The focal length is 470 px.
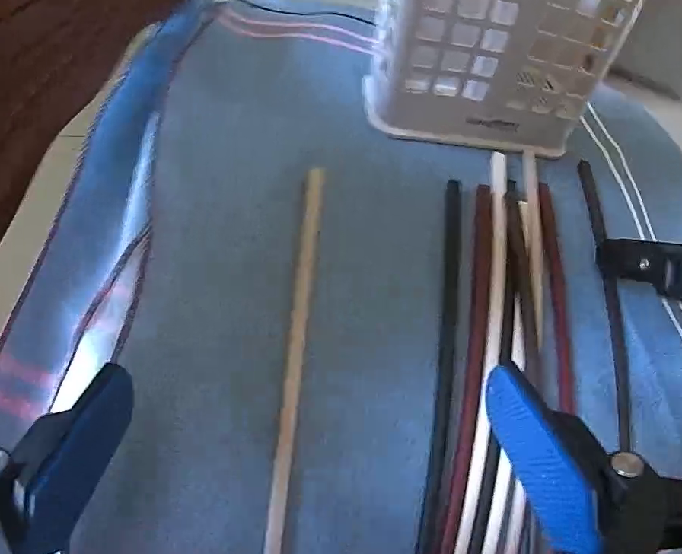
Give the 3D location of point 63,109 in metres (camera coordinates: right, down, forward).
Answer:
(-0.130, -0.077, 0.182)

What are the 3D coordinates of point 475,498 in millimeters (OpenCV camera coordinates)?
(56, 92, 172)

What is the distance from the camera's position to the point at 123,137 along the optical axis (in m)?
0.242

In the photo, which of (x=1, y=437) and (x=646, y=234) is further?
(x=646, y=234)

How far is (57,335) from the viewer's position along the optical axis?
185 millimetres

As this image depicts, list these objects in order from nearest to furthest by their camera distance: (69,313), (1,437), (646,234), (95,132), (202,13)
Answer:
1. (1,437)
2. (69,313)
3. (95,132)
4. (646,234)
5. (202,13)

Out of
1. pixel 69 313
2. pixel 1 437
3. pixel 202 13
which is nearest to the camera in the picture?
pixel 1 437

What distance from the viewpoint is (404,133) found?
0.904 ft

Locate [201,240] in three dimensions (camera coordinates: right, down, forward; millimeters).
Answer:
(-71, -18, 229)

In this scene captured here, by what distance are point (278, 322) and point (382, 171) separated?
0.119 metres

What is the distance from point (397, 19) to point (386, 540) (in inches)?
9.36

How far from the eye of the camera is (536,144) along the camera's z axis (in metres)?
0.278

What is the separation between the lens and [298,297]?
224 mm

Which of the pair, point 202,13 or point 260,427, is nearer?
point 260,427

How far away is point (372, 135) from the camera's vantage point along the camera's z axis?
296mm

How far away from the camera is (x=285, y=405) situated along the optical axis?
19.2cm

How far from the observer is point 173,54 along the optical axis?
0.919 ft

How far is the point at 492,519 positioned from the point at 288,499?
0.083 m

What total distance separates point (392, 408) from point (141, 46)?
0.892 feet

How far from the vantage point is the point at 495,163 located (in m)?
0.282

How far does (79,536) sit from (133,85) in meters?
0.251

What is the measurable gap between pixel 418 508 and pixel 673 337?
0.188 metres

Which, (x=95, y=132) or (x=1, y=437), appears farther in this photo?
(x=95, y=132)
